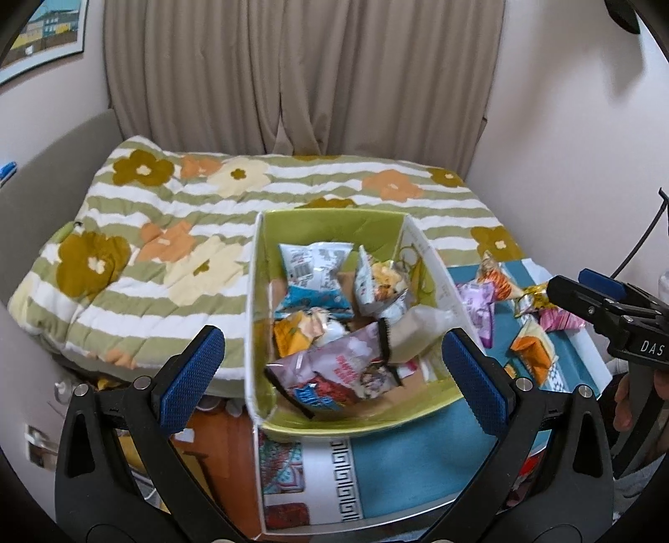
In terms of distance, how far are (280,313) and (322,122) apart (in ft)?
3.958

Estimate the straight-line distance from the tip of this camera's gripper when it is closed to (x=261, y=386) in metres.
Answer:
0.177

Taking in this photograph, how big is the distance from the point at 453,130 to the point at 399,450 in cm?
165.8

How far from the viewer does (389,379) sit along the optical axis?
26.6 cm

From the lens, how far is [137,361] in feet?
1.544

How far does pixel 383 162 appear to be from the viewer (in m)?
1.347

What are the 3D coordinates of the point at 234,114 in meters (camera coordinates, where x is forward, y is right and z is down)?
(1.180, -0.541, -0.793)

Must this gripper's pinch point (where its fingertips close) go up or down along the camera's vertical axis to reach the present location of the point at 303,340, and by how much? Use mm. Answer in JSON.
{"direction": "down", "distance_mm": 65}

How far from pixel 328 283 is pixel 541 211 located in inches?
47.29

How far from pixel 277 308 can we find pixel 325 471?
26.0cm

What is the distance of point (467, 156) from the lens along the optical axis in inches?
56.79

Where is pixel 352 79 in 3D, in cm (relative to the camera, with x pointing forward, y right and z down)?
(112.9, 10.6, -96.1)

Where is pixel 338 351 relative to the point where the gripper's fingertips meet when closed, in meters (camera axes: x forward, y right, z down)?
(0.109, 0.005, 0.057)

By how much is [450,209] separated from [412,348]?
101.4cm

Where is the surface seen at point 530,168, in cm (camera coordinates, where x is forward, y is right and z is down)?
(96.9, 101.8, -46.0)

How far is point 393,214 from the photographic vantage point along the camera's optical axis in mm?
448

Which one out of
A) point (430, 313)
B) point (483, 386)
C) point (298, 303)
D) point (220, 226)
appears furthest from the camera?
point (220, 226)

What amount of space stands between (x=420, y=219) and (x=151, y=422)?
110.3 cm

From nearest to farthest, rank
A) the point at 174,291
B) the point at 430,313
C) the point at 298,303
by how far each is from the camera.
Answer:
the point at 430,313, the point at 298,303, the point at 174,291

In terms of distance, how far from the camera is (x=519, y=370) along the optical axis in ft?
1.237

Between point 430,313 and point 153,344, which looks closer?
point 430,313

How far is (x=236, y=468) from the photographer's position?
2.266 ft

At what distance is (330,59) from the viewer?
100.6cm

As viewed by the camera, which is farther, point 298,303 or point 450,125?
point 450,125

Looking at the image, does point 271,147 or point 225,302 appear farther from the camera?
point 271,147

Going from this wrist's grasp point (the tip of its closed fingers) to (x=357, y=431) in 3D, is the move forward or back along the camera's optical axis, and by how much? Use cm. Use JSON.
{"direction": "forward", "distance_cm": 6.3}

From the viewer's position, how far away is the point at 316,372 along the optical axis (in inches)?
9.39
